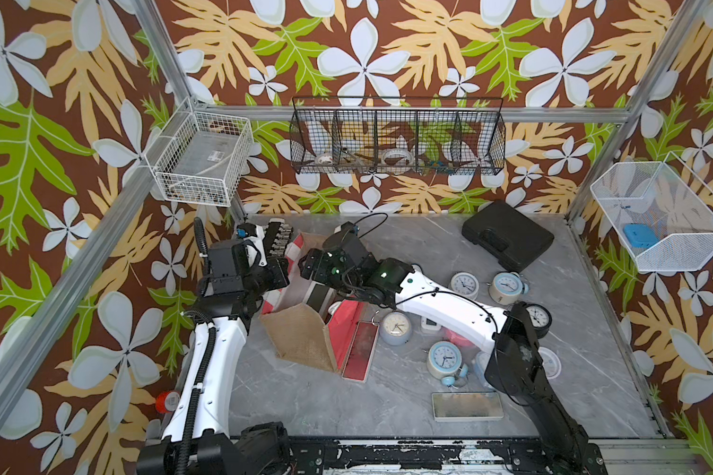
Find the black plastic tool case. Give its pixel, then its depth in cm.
(515, 239), 109.1 cm
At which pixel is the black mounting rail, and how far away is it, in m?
(523, 459), 0.756 m
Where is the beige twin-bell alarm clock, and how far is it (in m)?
(510, 285), 1.000 m
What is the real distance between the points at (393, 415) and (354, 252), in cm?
44.3
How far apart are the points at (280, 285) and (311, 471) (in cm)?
40.9
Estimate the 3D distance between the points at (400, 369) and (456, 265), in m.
0.38
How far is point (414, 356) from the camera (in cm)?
91.0
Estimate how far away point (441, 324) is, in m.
0.57
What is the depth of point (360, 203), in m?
1.23
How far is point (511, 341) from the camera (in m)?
0.51
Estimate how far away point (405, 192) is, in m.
1.19
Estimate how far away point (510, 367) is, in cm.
50.6
